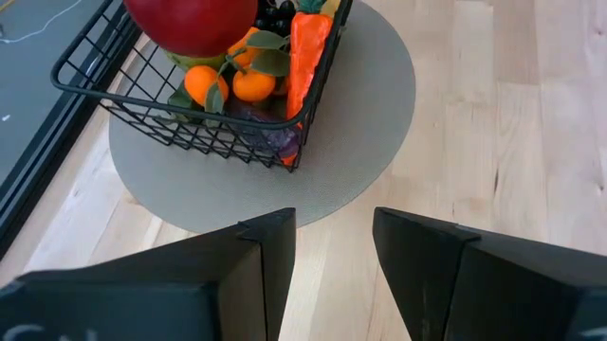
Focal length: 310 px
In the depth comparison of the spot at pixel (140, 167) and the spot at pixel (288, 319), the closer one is the spot at pixel (288, 319).
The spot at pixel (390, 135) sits 35.3 cm from the camera.
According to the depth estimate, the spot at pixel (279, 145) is 27.3 cm from the camera.
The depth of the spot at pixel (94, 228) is 32.4 cm.
